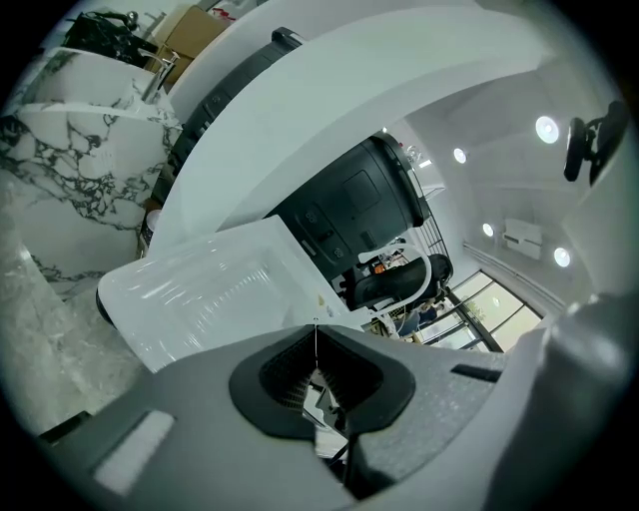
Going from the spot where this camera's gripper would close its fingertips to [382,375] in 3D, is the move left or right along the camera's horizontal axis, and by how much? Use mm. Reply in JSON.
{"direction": "right", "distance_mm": 20}

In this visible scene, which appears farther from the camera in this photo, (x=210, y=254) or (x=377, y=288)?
(x=377, y=288)

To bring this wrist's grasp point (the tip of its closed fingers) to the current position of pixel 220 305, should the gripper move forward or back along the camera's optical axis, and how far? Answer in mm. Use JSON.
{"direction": "forward", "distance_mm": 125}

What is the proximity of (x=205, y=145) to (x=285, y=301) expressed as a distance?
477 mm

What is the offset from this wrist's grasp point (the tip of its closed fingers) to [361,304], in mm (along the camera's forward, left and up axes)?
(1030, -336, -368)

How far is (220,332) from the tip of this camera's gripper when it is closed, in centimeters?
21.7

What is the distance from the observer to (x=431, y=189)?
490.9 centimetres

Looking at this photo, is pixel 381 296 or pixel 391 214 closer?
pixel 391 214

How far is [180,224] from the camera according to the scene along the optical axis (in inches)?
13.76

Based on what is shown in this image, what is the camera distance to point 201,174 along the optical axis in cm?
29.2

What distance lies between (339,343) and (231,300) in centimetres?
26.4

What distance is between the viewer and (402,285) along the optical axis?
3.288 ft

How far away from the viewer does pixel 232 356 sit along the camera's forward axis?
0.203 feet

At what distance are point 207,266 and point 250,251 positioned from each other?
0.132 metres

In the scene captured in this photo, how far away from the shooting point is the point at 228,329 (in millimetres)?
230

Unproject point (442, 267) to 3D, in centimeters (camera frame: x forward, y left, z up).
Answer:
(91.4, -89.9, -11.7)

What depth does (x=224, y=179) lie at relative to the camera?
288 millimetres

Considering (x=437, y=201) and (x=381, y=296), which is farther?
(x=437, y=201)

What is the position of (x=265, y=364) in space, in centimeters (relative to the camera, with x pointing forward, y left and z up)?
(6.0, 2.5, -5.4)

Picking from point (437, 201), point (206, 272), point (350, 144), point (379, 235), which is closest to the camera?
point (206, 272)

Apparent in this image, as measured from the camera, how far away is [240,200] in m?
0.298

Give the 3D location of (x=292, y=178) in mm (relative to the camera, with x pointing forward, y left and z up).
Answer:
(379, 71, 198)

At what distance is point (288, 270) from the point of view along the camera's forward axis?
44.7 centimetres

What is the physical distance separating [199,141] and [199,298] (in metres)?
0.373

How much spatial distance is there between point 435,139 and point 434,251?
14.666ft

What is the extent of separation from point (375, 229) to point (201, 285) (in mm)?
712

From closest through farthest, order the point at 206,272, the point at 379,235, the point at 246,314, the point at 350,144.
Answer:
the point at 206,272 → the point at 246,314 → the point at 350,144 → the point at 379,235
